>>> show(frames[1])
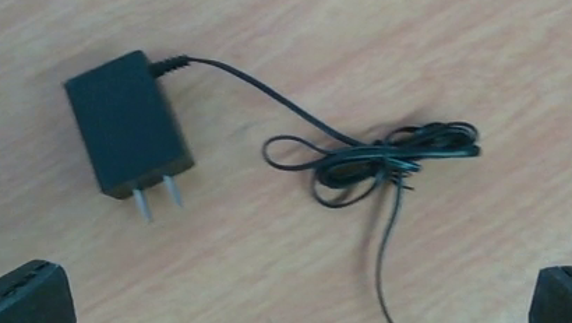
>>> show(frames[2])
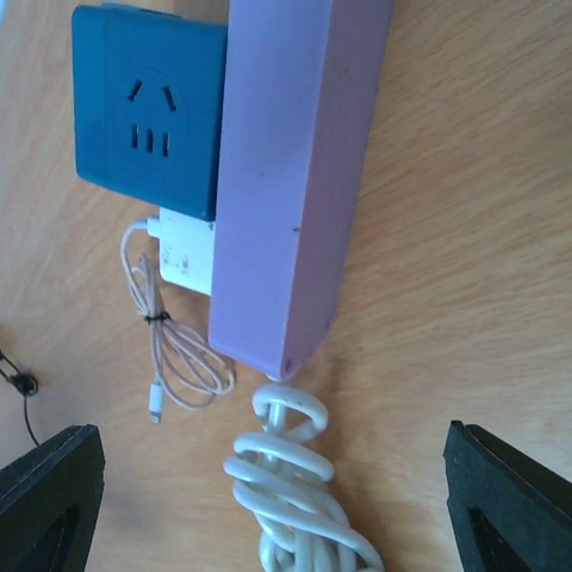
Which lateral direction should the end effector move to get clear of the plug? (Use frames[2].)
right
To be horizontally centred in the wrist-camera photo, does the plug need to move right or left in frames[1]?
right
